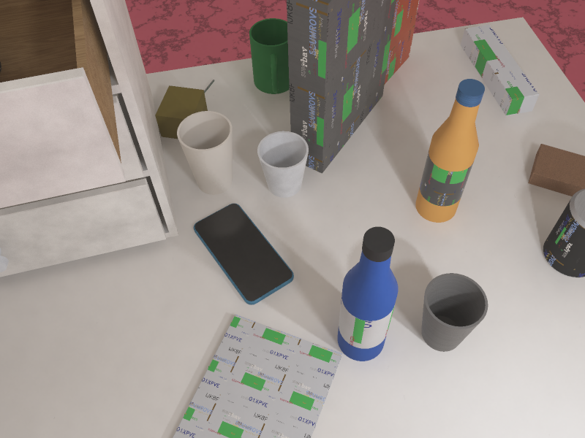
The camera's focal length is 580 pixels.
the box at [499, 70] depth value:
39 inches
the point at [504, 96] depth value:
38 inches
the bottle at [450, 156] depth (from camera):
29 inches
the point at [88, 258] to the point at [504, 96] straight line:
28 inches
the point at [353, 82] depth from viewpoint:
33 inches
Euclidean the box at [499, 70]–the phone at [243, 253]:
21 inches
